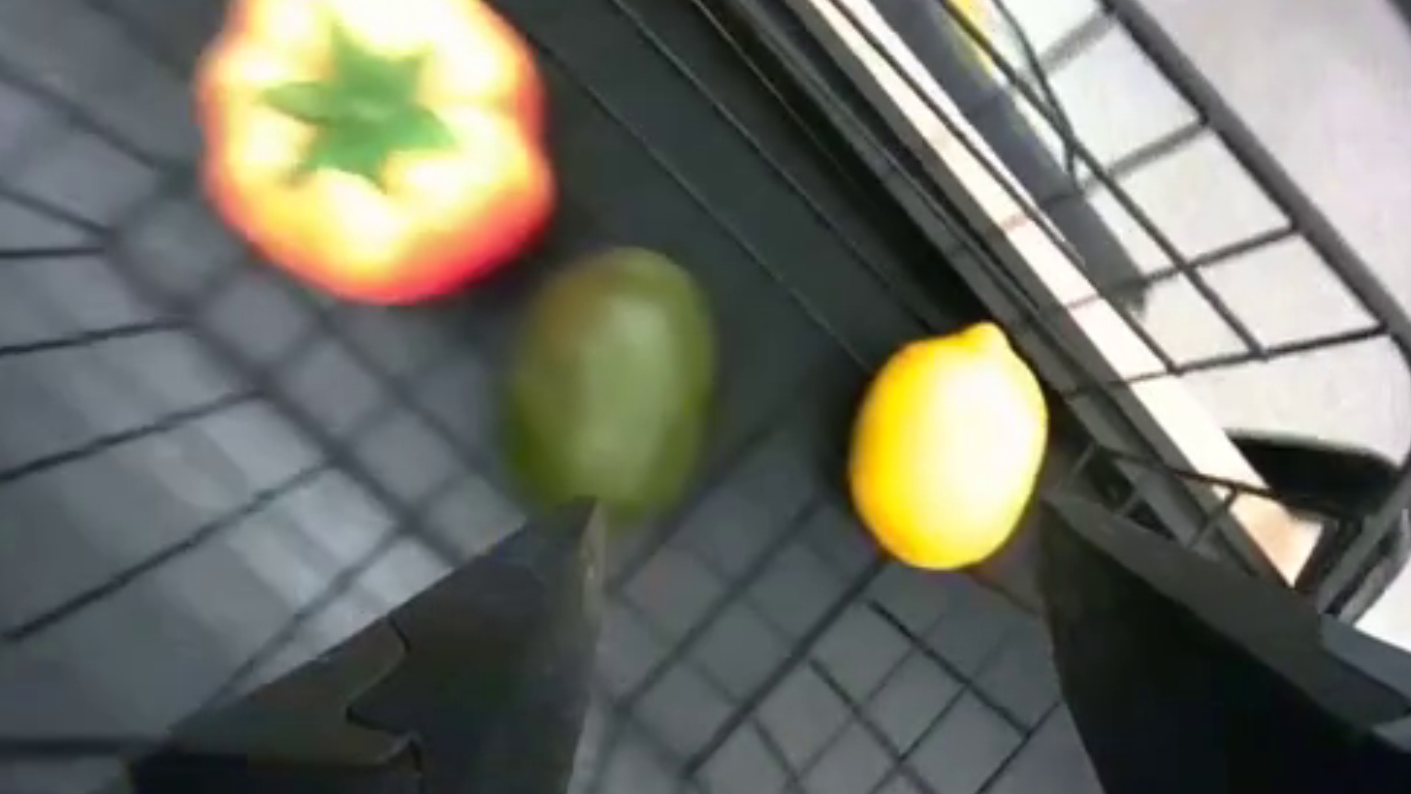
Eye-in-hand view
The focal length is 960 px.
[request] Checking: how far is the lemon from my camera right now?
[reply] Its depth is about 0.263 meters.
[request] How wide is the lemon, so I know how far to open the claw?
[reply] Maybe 0.056 meters.
